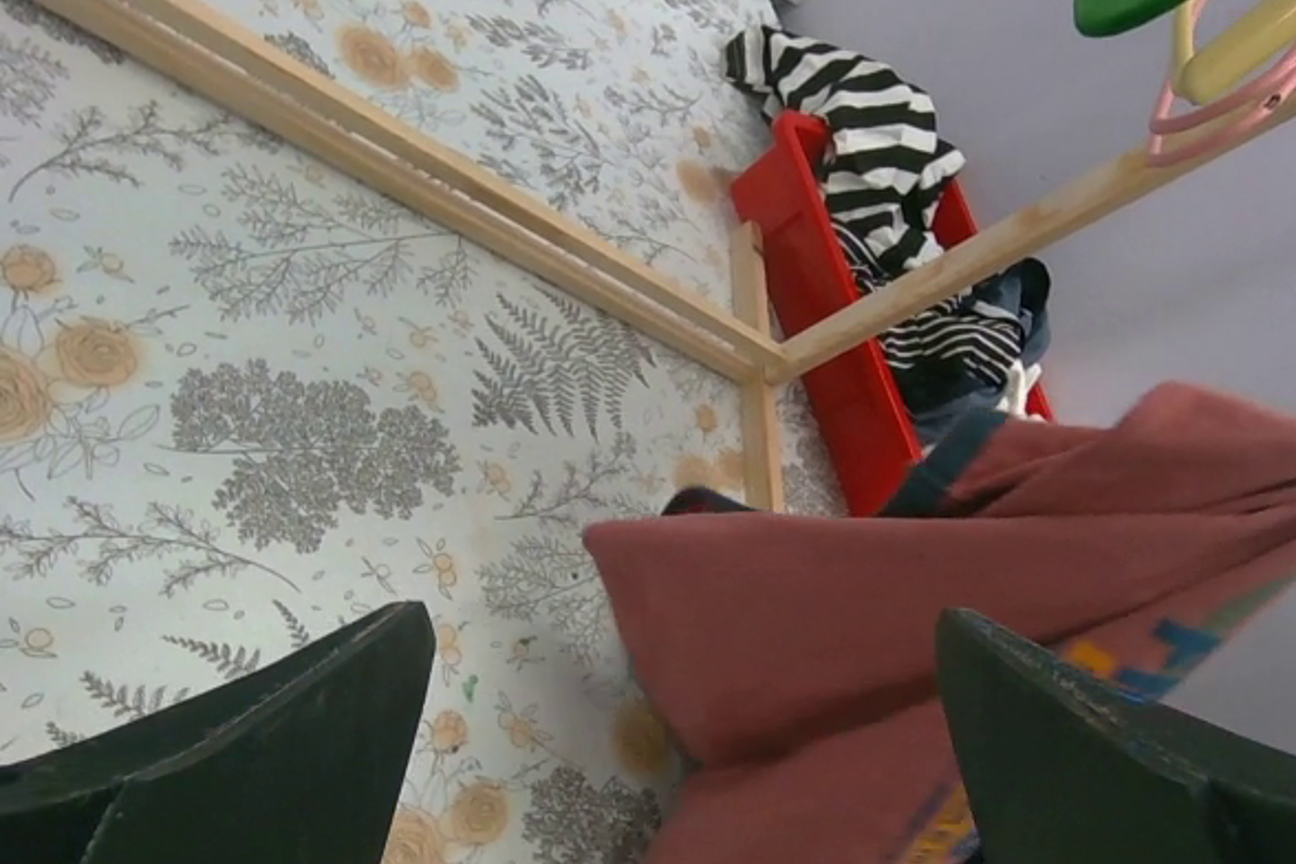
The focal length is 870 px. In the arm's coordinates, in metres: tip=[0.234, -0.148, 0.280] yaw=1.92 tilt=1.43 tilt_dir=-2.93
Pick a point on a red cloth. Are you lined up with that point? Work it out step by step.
Red cloth: pixel (1125, 545)
Going straight down, the gripper lands at: (200, 807)
Offset right in the picture ≈ 0.165 m
Offset up in the picture ≈ 0.065 m
Picture right, in the arm's axes = (cos(yaw), sin(yaw)) = (cos(1.92), sin(1.92)) = (-0.342, 0.940)
Picture up, in the arm's axes = (-sin(yaw), cos(yaw)) = (-0.940, -0.342)
Move = offset right × picture right + offset up × picture up = 0.165 × (-0.342, 0.940) + 0.065 × (-0.940, -0.342) = (-0.118, 0.133) m
New position = tip + move = (0.234, -0.148) + (-0.118, 0.133) = (0.116, -0.015) m
Distance to move = √((-0.118)² + 0.133²) = 0.178 m
Lined up (within 0.02 m)? 0.178 ≥ 0.02, so no
